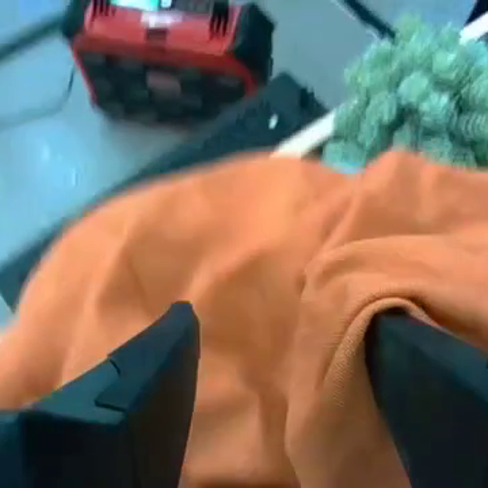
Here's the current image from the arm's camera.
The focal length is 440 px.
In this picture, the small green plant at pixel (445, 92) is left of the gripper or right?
right
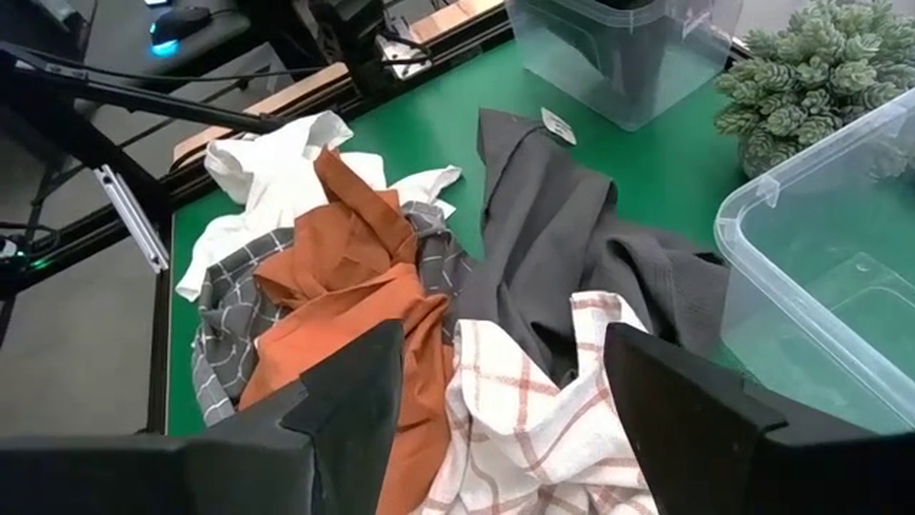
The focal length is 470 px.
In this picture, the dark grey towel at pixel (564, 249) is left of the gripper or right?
right
